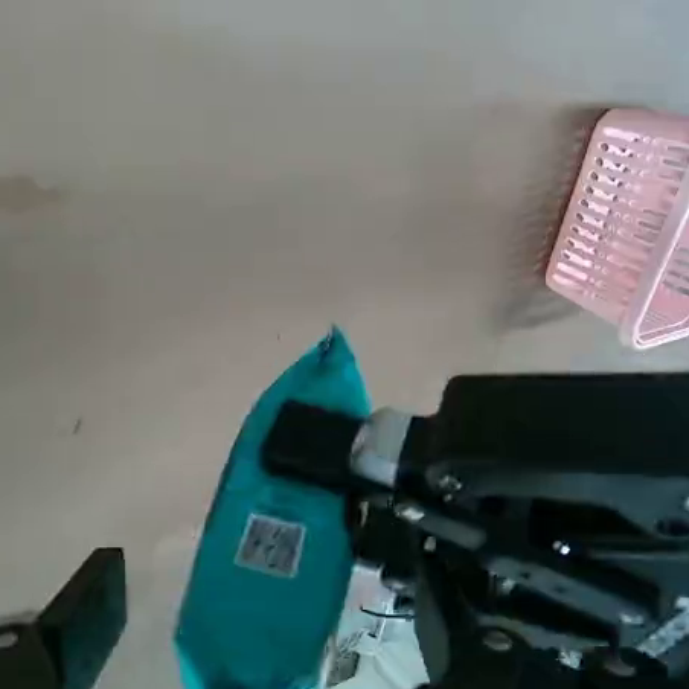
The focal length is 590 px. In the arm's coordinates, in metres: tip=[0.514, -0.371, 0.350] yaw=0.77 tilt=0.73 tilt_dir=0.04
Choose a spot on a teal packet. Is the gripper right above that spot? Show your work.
Teal packet: pixel (273, 564)
Spot straight below the gripper: (241, 523)
Offset right in the picture ≈ 0.002 m
Offset up in the picture ≈ -0.006 m
Picture right, in the arm's axes = (cos(yaw), sin(yaw)) = (cos(0.77), sin(0.77)) = (0.718, 0.696)
Picture up, in the arm's axes = (-sin(yaw), cos(yaw)) = (-0.696, 0.718)
Move = offset right * picture right + offset up * picture up = 0.002 * (0.718, 0.696) + (-0.006) * (-0.696, 0.718) = (0.006, -0.003) m
New position = tip + move = (0.514, -0.371) + (0.006, -0.003) = (0.520, -0.374) m
Length of the move = sqrt(0.006^2 + (-0.003)^2) = 0.007 m
Lined up (within 0.02 m)? 0.007 < 0.02, so yes
